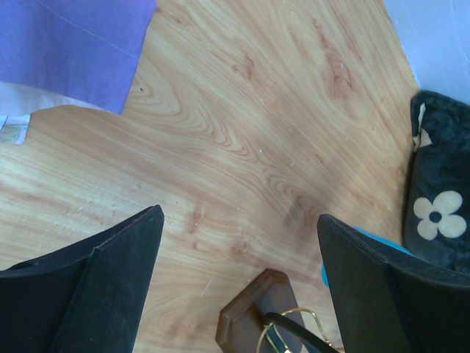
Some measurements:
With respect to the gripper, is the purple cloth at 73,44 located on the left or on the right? Left.
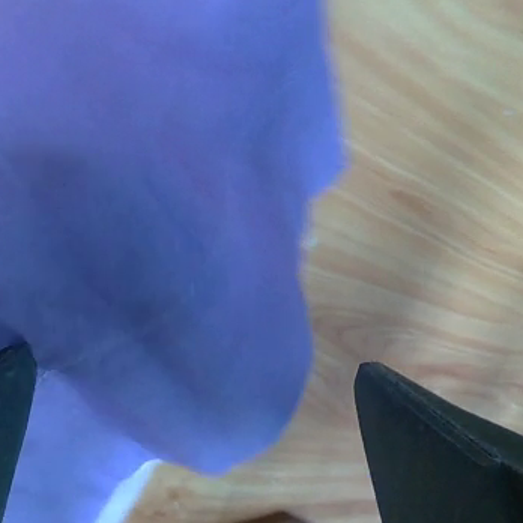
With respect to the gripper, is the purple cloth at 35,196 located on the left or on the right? Left.
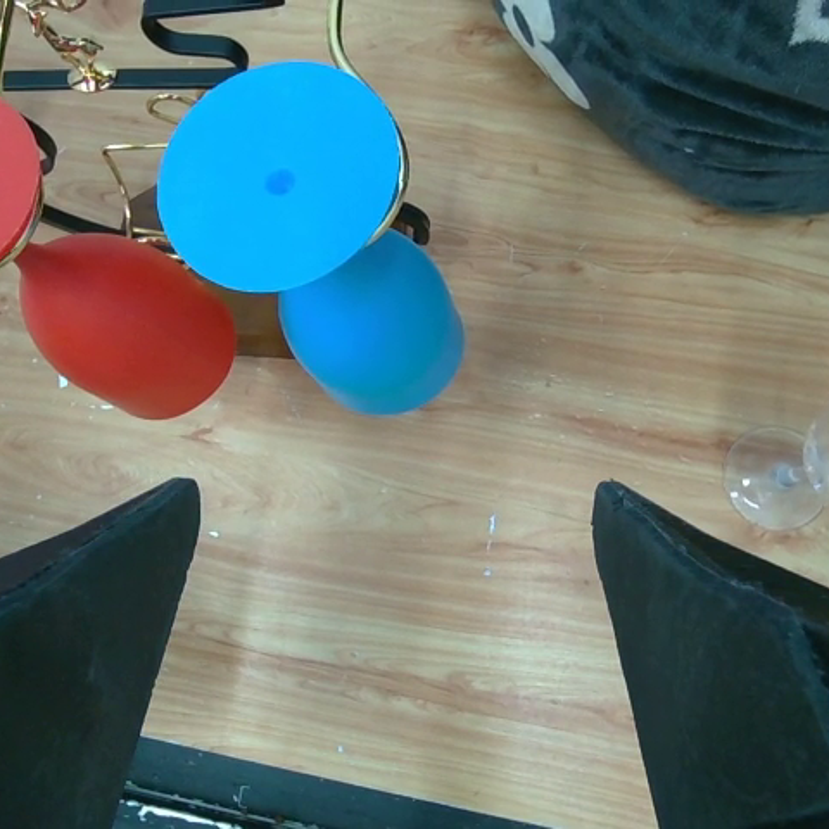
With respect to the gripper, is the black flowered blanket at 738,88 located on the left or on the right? Right.
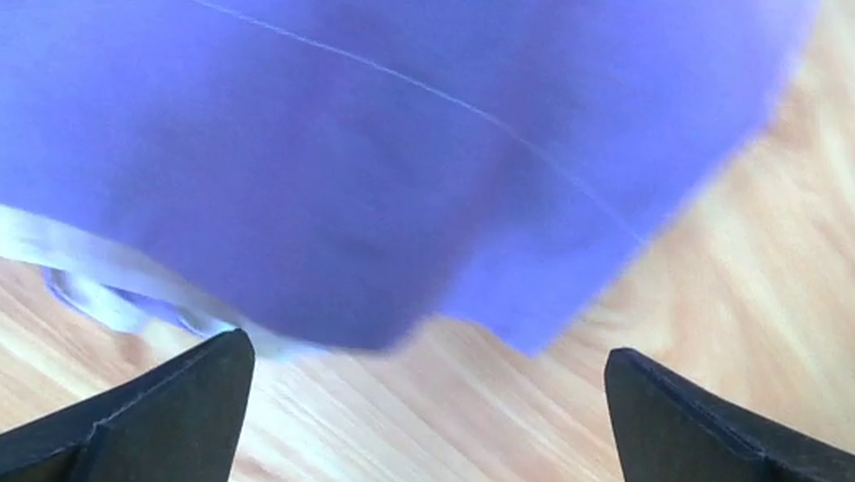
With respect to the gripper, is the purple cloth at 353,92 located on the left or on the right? Left.
